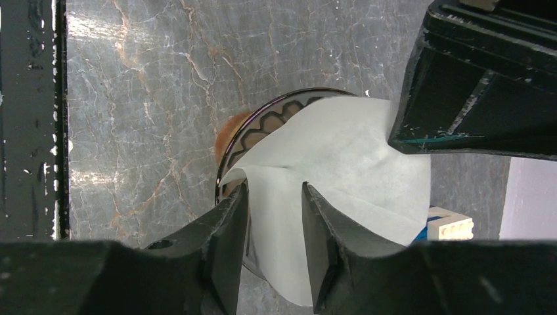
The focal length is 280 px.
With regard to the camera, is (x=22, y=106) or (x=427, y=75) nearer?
(x=427, y=75)

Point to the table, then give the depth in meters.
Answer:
[144,99], 0.294 meters

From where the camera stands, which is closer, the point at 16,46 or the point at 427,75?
the point at 427,75

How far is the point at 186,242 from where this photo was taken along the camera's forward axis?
7.6cm

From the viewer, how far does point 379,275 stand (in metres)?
0.044

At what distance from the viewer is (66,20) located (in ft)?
0.860

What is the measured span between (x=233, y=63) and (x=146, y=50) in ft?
0.299

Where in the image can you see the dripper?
(259, 128)

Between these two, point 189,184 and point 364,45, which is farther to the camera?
point 364,45

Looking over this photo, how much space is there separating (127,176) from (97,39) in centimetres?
13.7

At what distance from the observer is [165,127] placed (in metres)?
0.305

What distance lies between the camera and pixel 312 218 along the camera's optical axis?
0.316 feet

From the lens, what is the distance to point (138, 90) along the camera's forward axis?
291 millimetres

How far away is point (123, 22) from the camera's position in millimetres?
279

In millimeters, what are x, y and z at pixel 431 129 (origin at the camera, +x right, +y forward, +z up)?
(69, 126, 13)

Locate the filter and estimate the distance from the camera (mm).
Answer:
(341, 164), 152 mm

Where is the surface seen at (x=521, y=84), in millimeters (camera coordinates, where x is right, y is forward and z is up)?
(73, 84, 22)

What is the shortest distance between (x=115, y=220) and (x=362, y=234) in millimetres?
294

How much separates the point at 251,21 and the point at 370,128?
0.780ft

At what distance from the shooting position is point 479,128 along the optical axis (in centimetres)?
11.1
